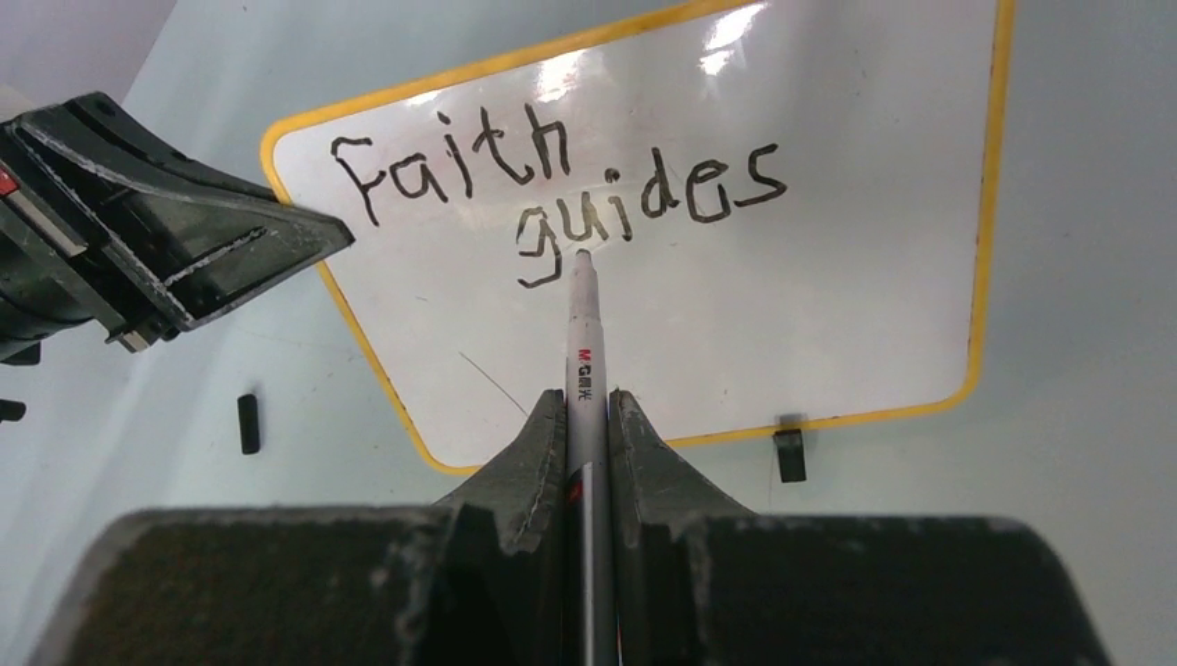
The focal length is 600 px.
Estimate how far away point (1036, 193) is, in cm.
33.2
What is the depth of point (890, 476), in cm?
31.0
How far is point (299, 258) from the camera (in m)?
0.274
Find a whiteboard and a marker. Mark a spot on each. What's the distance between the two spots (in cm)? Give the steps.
Whiteboard: pixel (750, 146), depth ≈ 23.5 cm
Marker: pixel (586, 391), depth ≈ 12.9 cm
Offset in the image plane ≈ 10.8 cm
Depth offset = 23.5 − 12.9 = 10.6 cm
Total distance = √(offset in the image plane² + depth offset²) = √(10.8² + 10.6²) = 15.1 cm
